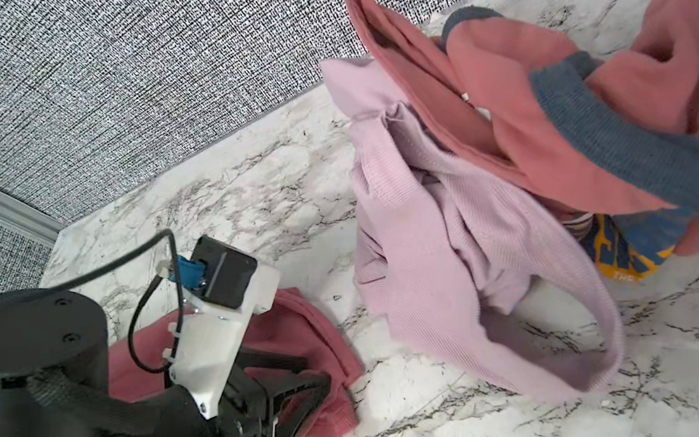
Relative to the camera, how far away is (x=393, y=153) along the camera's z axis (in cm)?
24.2

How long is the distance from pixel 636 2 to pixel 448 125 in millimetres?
242

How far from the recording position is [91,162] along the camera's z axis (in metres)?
0.733

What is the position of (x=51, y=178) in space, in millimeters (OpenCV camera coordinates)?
(-523, -61, 766)

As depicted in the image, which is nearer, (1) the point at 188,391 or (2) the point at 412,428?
(1) the point at 188,391

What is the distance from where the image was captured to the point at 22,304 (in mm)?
181

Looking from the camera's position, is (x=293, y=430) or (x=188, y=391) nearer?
(x=188, y=391)

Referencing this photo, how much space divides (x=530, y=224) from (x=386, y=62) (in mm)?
114

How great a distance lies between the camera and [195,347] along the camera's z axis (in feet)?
0.781

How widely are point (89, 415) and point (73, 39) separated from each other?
1.789 feet

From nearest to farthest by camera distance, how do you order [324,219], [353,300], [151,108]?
[353,300]
[324,219]
[151,108]

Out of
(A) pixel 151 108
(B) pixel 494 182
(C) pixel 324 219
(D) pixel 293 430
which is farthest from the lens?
(A) pixel 151 108

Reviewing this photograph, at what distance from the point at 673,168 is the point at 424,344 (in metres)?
0.184

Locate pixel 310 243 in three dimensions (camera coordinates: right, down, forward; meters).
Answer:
(-0.039, 0.025, 0.425)

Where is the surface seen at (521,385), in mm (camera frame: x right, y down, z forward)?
(100, 91, 237)

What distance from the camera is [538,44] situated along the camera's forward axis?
0.230 m

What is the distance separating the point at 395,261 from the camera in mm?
292

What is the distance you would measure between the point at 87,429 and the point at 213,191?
417mm

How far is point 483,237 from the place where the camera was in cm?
24.1

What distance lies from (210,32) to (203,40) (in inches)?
0.61

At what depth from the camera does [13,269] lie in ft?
2.636

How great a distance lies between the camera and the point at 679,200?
14.5cm

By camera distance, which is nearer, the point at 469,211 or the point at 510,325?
the point at 469,211
